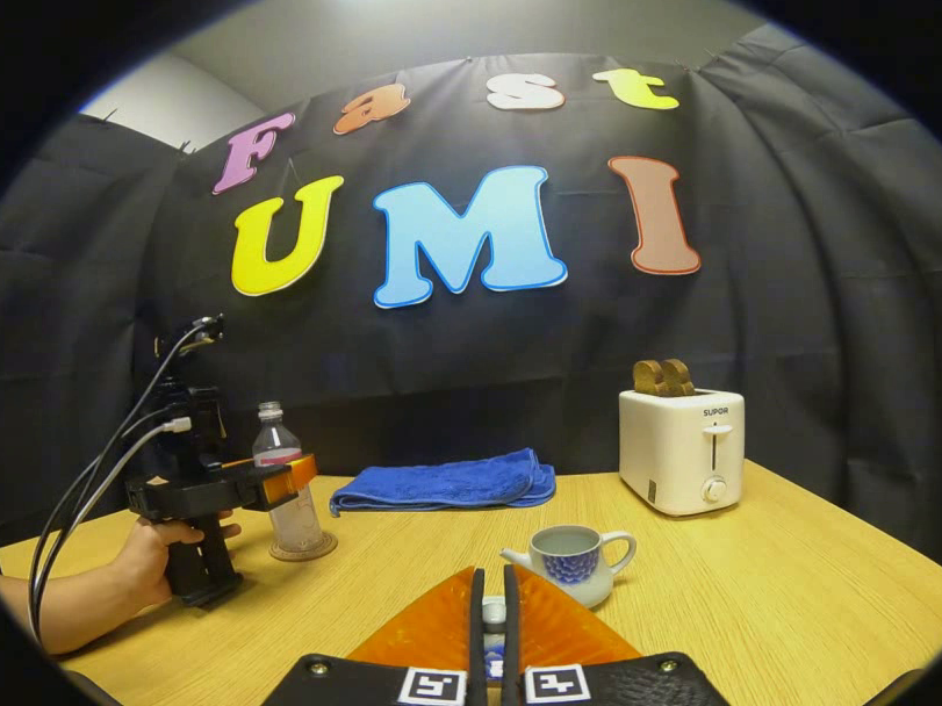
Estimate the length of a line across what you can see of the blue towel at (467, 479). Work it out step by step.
Real span: about 34.2 cm
Edge pixels: (343, 487), (553, 475)
Apparent span = sqrt((553 - 343)^2 + (487 - 475)^2) = 210 px
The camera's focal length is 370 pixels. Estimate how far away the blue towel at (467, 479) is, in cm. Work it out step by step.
Depth = focal length * real span / apparent span = 370 * 34.2 / 210 = 60.3 cm
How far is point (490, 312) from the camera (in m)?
0.624
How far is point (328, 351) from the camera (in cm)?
66.0
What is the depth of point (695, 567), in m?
0.288
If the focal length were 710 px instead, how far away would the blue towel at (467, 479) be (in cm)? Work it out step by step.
Depth = focal length * real span / apparent span = 710 * 34.2 / 210 = 115.6 cm
